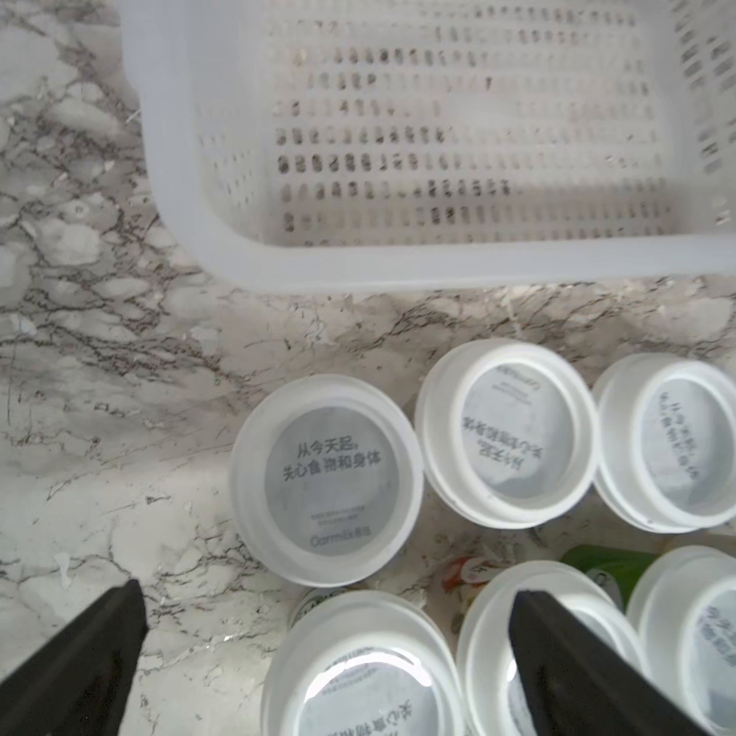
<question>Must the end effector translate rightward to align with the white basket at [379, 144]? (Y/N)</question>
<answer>Y.</answer>
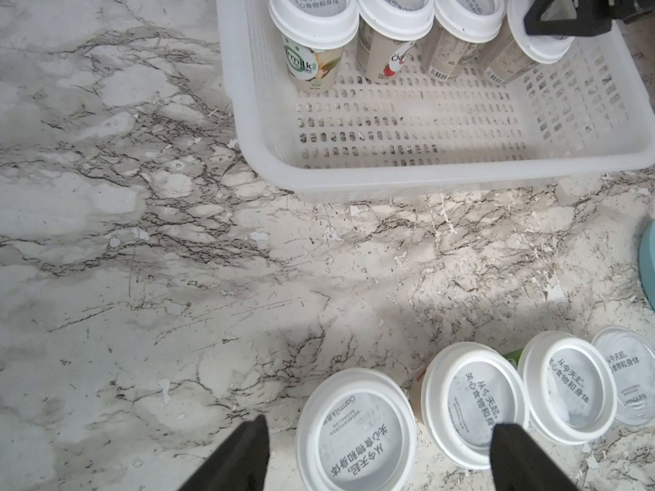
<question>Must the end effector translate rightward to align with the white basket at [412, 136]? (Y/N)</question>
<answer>Y.</answer>
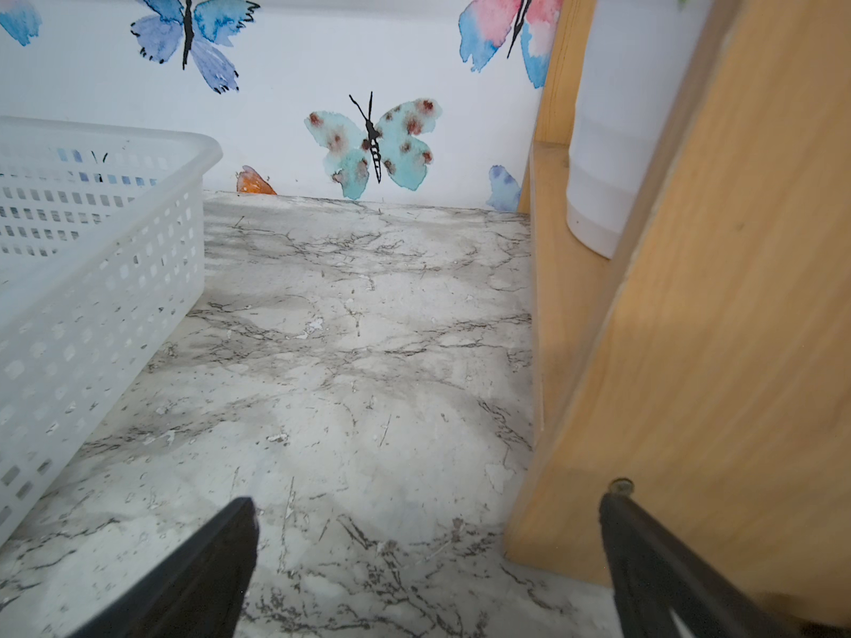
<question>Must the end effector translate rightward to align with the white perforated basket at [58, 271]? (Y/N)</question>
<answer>N.</answer>
